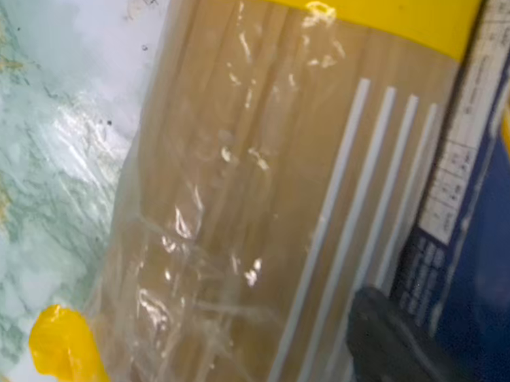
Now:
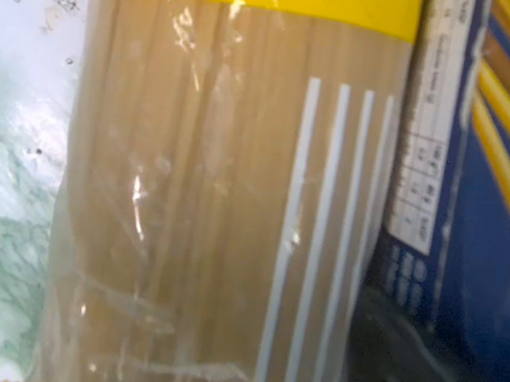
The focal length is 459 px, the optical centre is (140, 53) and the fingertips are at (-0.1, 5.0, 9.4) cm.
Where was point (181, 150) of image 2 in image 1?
[242, 126]
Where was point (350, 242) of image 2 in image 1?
[382, 224]
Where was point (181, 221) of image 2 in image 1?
[237, 186]
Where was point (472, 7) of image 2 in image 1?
out of view
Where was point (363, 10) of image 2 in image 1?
[415, 27]
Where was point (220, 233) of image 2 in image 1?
[269, 200]
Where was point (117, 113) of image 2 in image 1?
[190, 89]
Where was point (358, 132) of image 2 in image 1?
[399, 131]
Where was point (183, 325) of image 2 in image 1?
[229, 273]
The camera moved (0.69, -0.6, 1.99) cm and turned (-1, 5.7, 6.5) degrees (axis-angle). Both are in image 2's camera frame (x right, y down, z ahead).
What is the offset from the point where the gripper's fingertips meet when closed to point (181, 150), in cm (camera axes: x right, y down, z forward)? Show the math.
In image 1: (242, 126)
Lens distortion: small
Without the rotation = (242, 126) rotated by (1, -5.7, -6.5) degrees = (202, 107)
Disparity in y = 107 - 150 = -43 px
Pixels from centre = 107 - 53 = 54 px
Depth = (focal length · move down - pixels from centre · move ahead) / disparity = (459 · (-0.6) - 54 · 1.99) / (-43) = (-275.4 - 107.46) / (-43) = -382.86 / (-43) = 8.9 cm
Right of the camera = (x - centre x) · depth / focal length = (181 - 140) · 8.9 / 459 = 0.8 cm
Down from the camera = (y - centre y) · depth / focal length = (150 - 53) · 8.9 / 459 = 1.9 cm
From the fingertips = (right, down, depth) - fingertips = (0.8, 1.9, 8.9) - (-0.1, 5.0, 9.4) = (0.9, -3.1, -0.5) cm
Would closing now pinch that exact spot? no
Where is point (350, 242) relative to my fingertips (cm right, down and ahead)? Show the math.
In image 1: (382, 224)
Lens distortion: small
Without the rotation = (382, 224) rotated by (1, -5.7, -6.5) degrees = (341, 183)
Disparity in y = 183 - 242 = -59 px
Pixels from centre = 183 - 53 = 130 px
Depth = (focal length · move down - pixels from centre · move ahead) / disparity = (459 · (-0.6) - 130 · 1.99) / (-59) = (-275.4 - 258.7) / (-59) = -534.1 / (-59) = 9.1 cm
Right of the camera ≈ 4.1 cm
Down from the camera ≈ 3.5 cm
From the fingertips = (right, down, depth) - fingertips = (4.1, 3.5, 9.1) - (-0.1, 5.0, 9.4) = (4.2, -1.5, -0.3) cm
Would closing now pinch that exact spot? maybe
